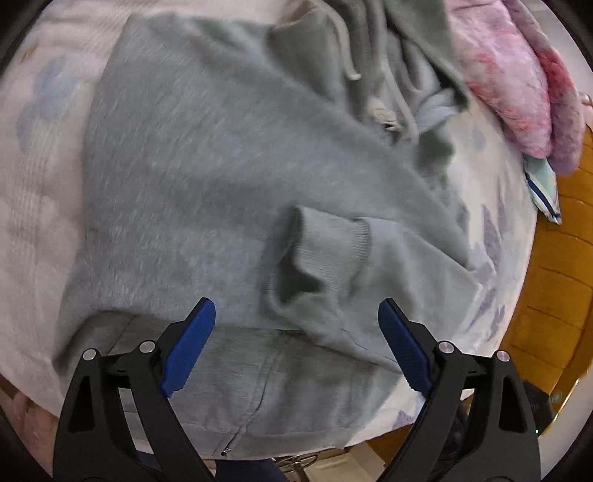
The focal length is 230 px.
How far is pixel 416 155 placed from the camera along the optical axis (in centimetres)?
21.3

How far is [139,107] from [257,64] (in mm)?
96

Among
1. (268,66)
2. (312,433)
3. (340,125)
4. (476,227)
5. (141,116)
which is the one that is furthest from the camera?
(476,227)

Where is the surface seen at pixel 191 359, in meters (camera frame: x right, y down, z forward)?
(-0.045, 0.052, 0.081)

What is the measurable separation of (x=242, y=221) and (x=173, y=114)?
0.097m

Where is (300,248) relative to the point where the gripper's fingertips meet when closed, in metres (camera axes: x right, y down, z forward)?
(0.003, -0.028, 0.036)

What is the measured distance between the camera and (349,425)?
0.279 meters

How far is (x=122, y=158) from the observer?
11.9 cm

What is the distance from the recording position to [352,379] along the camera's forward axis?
9.51 inches

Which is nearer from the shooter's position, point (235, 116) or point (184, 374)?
point (184, 374)

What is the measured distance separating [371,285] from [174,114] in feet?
0.687

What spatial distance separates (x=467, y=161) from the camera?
0.271m

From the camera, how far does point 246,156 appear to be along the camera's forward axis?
0.502 ft

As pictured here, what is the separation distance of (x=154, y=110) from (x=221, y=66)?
0.198ft

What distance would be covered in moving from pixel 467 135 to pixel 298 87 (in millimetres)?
306

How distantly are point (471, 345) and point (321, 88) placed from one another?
2.184ft

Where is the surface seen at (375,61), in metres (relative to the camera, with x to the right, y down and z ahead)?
(0.077, -0.171, 0.158)

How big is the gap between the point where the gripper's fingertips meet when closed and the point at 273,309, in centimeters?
5.3

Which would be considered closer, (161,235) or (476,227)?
(161,235)

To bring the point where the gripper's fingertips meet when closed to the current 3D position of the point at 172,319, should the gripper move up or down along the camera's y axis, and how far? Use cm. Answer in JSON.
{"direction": "down", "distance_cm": 2.9}

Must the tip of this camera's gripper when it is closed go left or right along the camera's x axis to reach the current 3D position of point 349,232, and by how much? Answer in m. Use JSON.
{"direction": "right", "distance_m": 0.042}

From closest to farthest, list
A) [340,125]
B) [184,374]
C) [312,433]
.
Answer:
[184,374] < [340,125] < [312,433]

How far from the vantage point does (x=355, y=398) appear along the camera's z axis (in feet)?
0.842

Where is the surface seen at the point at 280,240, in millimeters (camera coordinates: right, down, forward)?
(-12, 1, 171)

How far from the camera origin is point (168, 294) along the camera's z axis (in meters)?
0.148

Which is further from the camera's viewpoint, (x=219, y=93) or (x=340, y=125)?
(x=340, y=125)

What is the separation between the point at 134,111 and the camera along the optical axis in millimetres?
113
